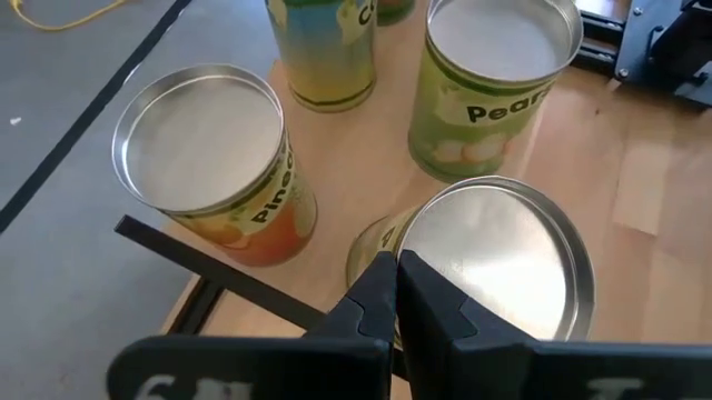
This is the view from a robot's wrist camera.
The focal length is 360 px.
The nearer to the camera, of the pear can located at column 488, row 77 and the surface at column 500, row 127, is the pear can located at column 488, row 77.
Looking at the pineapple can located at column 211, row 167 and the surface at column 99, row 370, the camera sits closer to the pineapple can located at column 211, row 167.
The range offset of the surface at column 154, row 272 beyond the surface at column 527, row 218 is 1102mm.
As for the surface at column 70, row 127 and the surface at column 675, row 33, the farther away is the surface at column 70, row 127.
